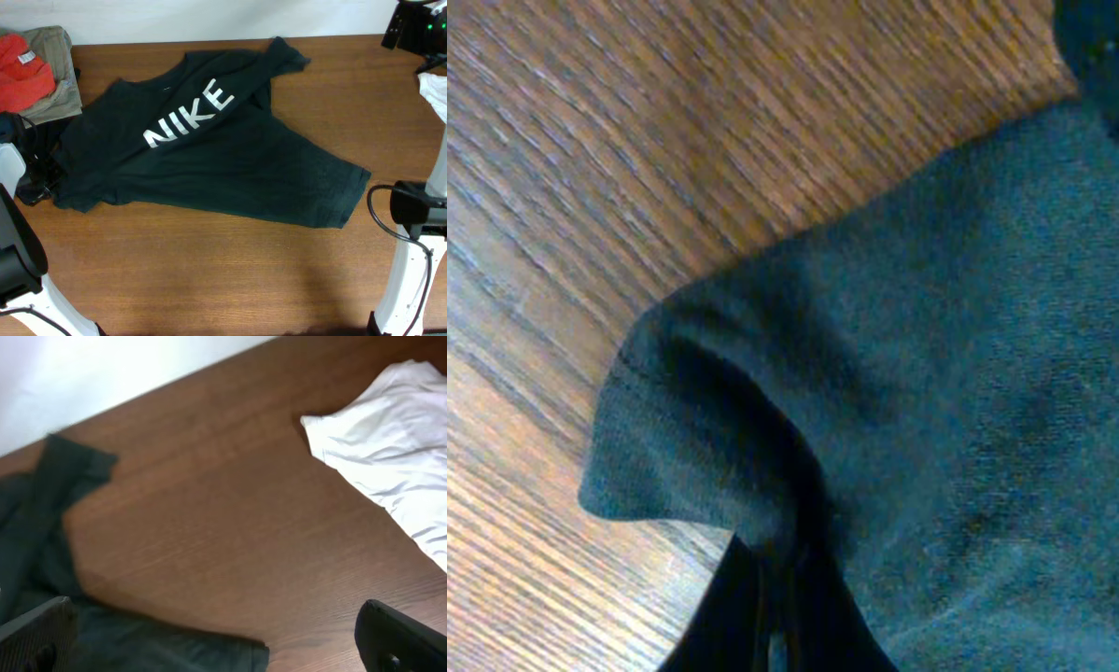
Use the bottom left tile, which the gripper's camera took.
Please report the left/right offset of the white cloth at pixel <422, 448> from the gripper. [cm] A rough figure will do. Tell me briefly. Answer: Roughly 28 cm to the right.
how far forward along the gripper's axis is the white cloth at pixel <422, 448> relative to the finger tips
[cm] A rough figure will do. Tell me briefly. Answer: 33 cm along the approach axis.
